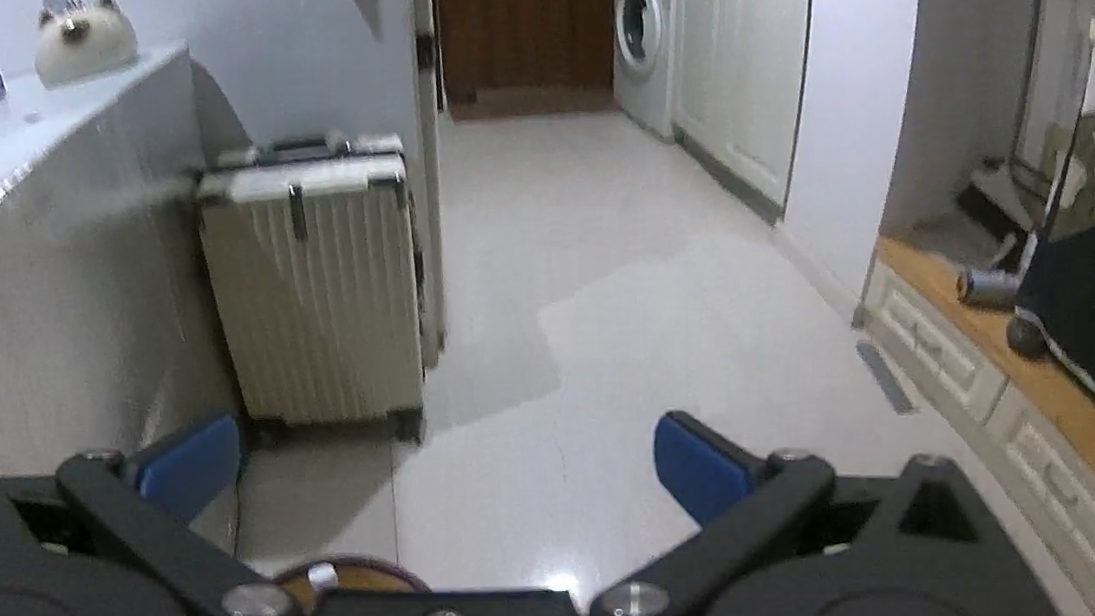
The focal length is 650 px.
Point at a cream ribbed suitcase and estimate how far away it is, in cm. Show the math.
Location: (315, 288)
Endpoints: (213, 294), (417, 284)
Span in the image = √((417 − 213)² + (294 − 284)²) = 204 px
Physical span ≈ 34.9 cm
Distance from the camera = focal length × physical span / span in the image = 650 × 34.9 / 204 = 111.2 cm
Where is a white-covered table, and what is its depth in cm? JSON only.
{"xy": [30, 150], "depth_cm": 55.0}
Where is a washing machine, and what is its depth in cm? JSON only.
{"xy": [645, 37], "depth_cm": 257.5}
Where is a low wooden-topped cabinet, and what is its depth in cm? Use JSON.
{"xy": [958, 314], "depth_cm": 104.3}
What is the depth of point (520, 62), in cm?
321.3
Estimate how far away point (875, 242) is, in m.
1.33
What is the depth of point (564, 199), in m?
2.19
